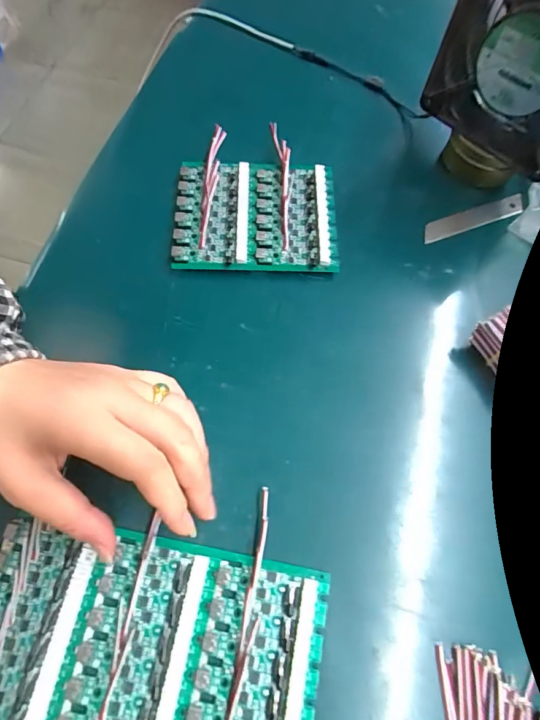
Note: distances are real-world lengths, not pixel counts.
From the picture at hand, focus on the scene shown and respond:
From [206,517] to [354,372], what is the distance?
0.467ft

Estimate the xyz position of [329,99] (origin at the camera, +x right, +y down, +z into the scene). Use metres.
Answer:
(0.064, -0.277, 0.438)

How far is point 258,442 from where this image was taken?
26.9cm

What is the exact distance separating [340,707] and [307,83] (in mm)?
520

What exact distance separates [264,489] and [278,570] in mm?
45

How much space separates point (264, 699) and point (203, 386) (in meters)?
0.18

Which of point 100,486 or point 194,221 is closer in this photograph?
point 100,486

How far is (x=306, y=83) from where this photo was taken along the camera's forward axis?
1.422 feet

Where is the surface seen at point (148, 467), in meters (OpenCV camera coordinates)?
(-0.061, 0.054, 0.207)

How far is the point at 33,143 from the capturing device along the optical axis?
1288 mm

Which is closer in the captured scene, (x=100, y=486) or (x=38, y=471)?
(x=38, y=471)

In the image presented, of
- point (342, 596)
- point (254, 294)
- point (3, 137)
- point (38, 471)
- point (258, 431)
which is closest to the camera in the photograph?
point (38, 471)

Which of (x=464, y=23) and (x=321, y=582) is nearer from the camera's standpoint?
(x=321, y=582)

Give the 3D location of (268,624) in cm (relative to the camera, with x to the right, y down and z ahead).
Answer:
(-0.1, 14.5, 22.7)

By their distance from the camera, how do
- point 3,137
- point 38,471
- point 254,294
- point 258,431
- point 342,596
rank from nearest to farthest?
point 38,471, point 342,596, point 258,431, point 254,294, point 3,137

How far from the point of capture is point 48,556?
0.24m

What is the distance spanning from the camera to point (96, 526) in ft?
0.71

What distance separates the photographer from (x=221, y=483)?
258 millimetres

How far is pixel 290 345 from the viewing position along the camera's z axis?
30.4 cm

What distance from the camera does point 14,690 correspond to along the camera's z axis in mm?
213

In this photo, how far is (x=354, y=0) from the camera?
45.2cm

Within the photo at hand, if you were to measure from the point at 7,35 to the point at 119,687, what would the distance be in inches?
78.43
